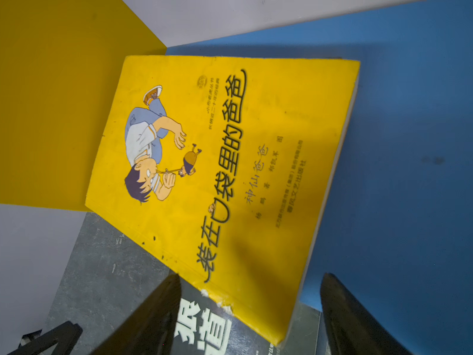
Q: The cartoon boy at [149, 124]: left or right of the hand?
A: left
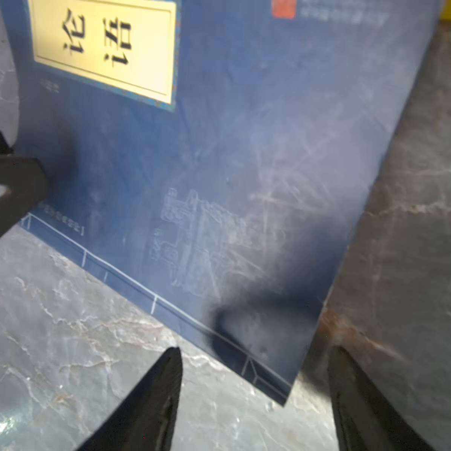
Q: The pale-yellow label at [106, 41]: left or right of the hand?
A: left
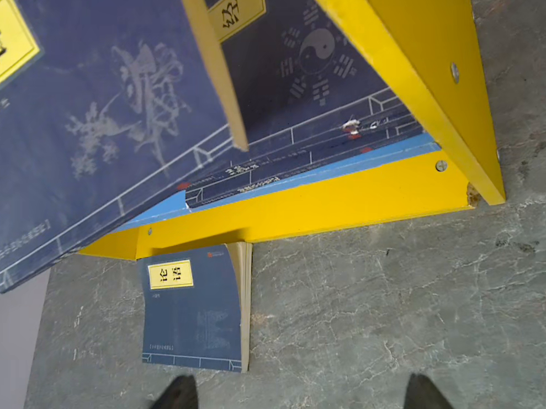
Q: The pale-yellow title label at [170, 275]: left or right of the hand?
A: left
